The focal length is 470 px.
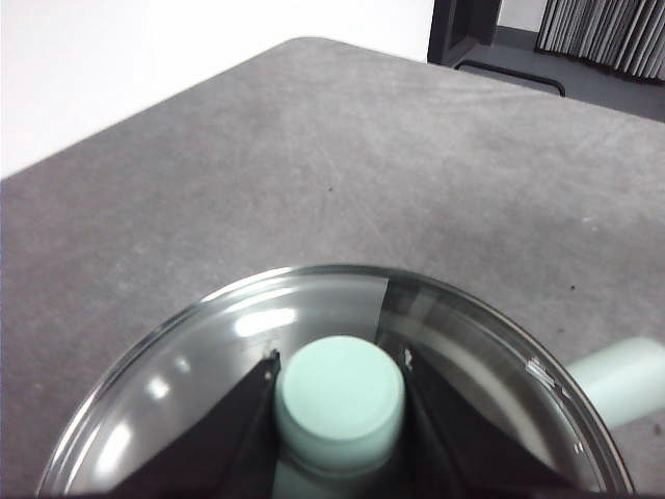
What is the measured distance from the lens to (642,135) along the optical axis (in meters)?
0.60

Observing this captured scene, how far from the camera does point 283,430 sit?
0.10 metres

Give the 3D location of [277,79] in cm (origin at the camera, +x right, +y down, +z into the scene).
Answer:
(-9.0, -24.6, 68.3)

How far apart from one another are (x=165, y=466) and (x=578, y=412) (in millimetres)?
120

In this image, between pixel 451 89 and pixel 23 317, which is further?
pixel 451 89

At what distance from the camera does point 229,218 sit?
0.45 meters

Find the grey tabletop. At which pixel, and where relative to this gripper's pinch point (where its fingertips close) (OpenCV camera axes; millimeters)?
(343, 166), offset (4, -119, 390)

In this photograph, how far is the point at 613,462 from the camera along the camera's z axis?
13.5 centimetres

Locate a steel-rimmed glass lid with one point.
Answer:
(197, 365)

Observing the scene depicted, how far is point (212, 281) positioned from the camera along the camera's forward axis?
1.283 ft

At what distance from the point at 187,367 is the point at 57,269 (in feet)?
0.95

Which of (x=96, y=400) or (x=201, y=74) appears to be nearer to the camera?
(x=96, y=400)

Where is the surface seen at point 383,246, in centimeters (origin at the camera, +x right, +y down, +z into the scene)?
(4.0, -0.3, 42.9)

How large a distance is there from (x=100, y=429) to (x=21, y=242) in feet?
1.12

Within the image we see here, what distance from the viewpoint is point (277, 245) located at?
42.6 cm

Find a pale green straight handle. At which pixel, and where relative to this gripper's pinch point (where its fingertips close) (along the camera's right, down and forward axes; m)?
[623, 376], offset (0.118, 0.026, 0.064)

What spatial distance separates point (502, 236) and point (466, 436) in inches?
15.07

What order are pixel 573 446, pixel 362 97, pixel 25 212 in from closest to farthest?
1. pixel 573 446
2. pixel 25 212
3. pixel 362 97

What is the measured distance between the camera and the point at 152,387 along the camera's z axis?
159mm

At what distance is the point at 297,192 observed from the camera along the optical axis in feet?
1.59
